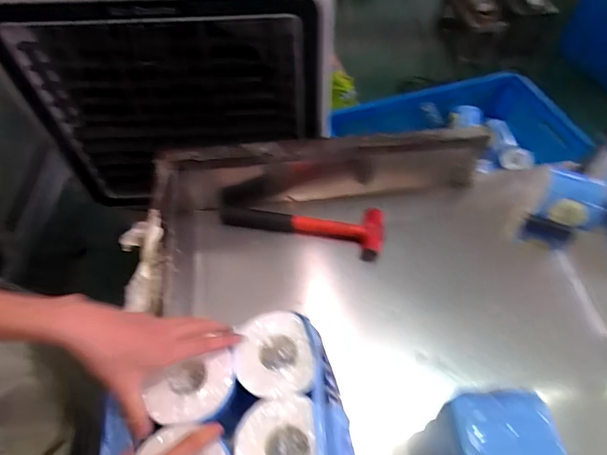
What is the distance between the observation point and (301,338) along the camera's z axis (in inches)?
18.98

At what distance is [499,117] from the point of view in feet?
5.001

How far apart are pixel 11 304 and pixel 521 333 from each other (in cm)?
91.8

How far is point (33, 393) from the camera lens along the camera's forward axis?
57.1 cm

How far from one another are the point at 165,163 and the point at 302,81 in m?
0.327

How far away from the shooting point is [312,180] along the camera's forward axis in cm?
85.9

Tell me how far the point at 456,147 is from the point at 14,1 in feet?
2.666

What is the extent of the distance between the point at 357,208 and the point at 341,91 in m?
1.191

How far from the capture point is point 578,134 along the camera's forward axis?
1422mm

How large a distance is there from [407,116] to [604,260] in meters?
0.788

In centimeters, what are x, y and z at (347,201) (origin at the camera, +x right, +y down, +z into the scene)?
(9.4, -5.6, 87.1)

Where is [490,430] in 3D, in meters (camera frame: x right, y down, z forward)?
(0.200, 0.218, 0.433)

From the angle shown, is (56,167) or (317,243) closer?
(317,243)

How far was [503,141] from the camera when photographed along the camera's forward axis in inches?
60.37

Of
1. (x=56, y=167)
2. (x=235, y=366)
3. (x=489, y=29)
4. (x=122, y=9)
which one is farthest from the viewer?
(x=489, y=29)

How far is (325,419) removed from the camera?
1.405 feet

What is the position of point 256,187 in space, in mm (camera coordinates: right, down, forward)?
(-102, -85, 881)

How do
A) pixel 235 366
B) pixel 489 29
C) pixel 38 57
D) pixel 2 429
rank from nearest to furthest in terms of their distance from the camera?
pixel 235 366
pixel 2 429
pixel 38 57
pixel 489 29

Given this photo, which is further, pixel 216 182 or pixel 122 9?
pixel 216 182

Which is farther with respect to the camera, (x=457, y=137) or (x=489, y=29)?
(x=489, y=29)

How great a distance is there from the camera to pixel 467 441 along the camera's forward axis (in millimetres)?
426

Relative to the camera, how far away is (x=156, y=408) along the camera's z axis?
434 millimetres

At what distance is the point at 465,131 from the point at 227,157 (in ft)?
1.462
